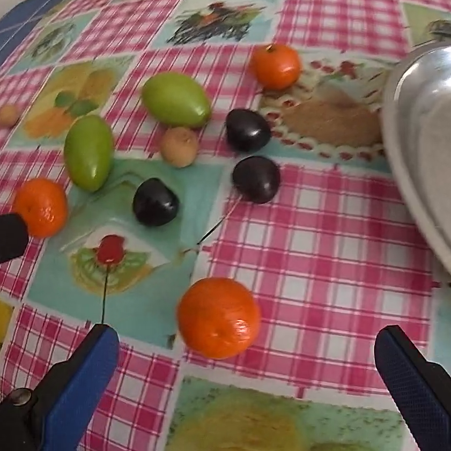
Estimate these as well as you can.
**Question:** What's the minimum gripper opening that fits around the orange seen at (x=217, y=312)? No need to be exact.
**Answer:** Around 36 millimeters, I'd say.

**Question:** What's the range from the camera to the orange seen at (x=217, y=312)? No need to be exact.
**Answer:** 132 millimeters from the camera.

